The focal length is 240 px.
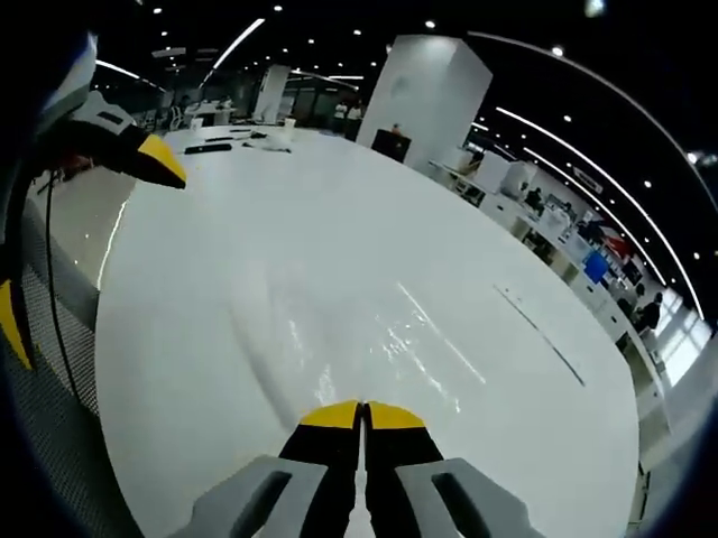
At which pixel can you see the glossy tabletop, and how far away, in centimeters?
(371,269), 31.8 centimeters

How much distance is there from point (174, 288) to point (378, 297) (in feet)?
0.759

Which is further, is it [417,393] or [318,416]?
[417,393]

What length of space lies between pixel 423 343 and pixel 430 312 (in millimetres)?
57

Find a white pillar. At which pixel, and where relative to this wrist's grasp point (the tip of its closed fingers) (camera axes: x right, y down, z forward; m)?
(421, 101), offset (0.654, -2.074, 1.792)

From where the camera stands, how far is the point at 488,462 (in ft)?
0.498

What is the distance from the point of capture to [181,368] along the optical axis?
0.140 metres

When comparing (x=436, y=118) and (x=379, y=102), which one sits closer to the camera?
(x=436, y=118)

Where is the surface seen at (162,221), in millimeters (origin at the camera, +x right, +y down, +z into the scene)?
(-296, -99, 253)

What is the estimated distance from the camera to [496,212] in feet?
6.169

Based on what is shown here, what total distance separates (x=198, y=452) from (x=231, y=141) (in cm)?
96.1

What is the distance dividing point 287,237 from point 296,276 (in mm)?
84

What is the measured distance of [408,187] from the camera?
763 millimetres

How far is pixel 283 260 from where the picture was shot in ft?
0.902

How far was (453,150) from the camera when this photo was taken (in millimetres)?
2079

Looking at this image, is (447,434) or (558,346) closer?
(447,434)

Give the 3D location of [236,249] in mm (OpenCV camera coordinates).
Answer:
(-153, -47, 262)

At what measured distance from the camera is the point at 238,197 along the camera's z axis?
36.2 cm

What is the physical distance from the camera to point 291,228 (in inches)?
13.18
